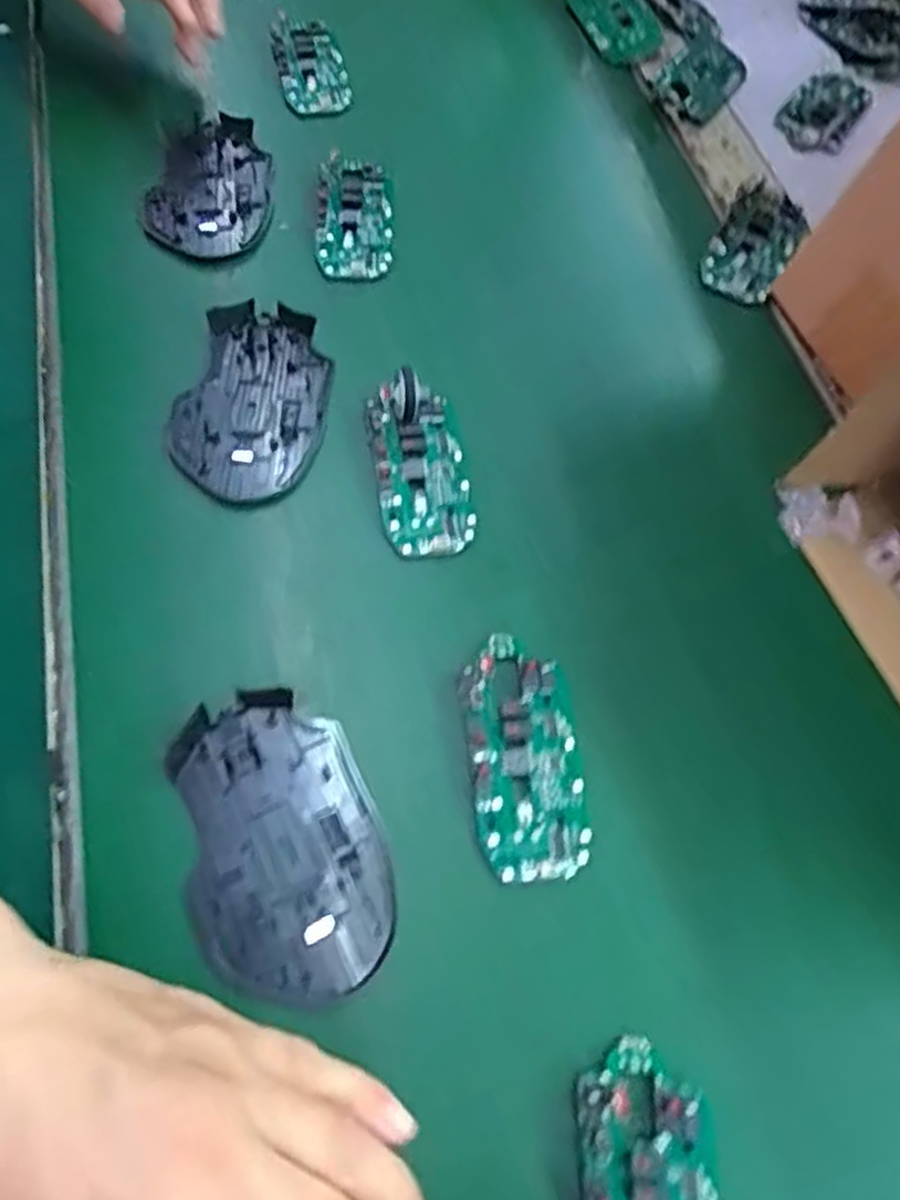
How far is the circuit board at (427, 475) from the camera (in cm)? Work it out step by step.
Opposite edges: (400, 368), (437, 558)
Real size ≈ 9.4 cm
Size in pixels = √((437 - 400)² + (558 - 368)²) = 194 px
Focal length ≈ 810 px
Depth = focal length · real size / size in pixels = 810 · 9.4 / 194 = 39.2 cm
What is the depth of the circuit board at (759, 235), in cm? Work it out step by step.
Opposite edges: (783, 191), (722, 298)
Real size ≈ 7.4 cm
Size in pixels = √((783 - 722)² + (298 - 191)²) = 123 px
Depth = focal length · real size / size in pixels = 810 · 7.4 / 123 = 48.7 cm
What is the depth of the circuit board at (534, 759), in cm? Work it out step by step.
Opposite edges: (501, 633), (536, 884)
Real size ≈ 10.6 cm
Size in pixels = √((536 - 501)² + (884 - 633)²) = 253 px
Depth = focal length · real size / size in pixels = 810 · 10.6 / 253 = 33.9 cm
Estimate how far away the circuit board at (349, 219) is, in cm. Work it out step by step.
Opposite edges: (354, 160), (354, 283)
Real size ≈ 7.4 cm
Size in pixels = 283 - 160 = 123 px
Depth = focal length · real size / size in pixels = 810 · 7.4 / 123 = 48.7 cm
